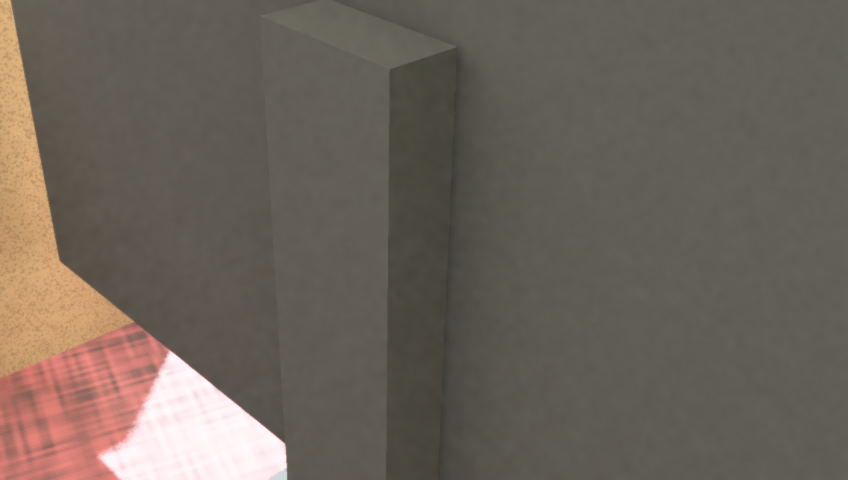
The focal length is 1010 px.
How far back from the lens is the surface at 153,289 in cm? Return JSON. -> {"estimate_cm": 48.0}
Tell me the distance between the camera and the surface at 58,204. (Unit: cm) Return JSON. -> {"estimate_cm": 52.9}
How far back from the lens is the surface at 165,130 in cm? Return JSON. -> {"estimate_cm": 41.5}
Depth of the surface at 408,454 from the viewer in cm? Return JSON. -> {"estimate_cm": 33.7}
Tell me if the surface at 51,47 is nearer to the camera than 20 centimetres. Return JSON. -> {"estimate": false}
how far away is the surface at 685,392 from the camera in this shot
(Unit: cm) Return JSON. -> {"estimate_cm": 26.1}
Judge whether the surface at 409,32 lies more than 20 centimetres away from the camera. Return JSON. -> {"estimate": true}
